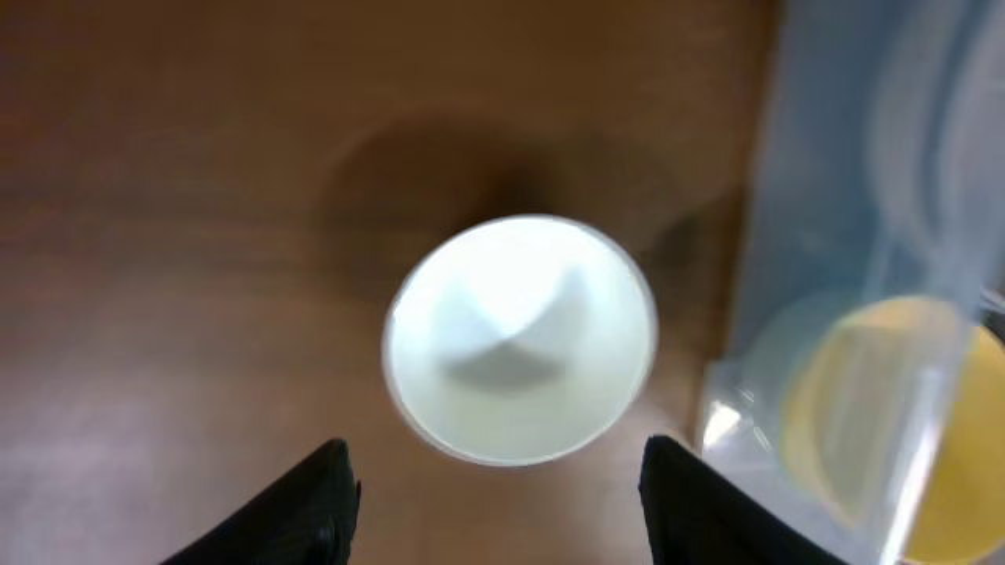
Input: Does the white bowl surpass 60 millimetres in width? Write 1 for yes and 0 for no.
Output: 1
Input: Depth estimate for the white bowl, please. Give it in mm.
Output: The camera sees the white bowl at a depth of 271 millimetres.
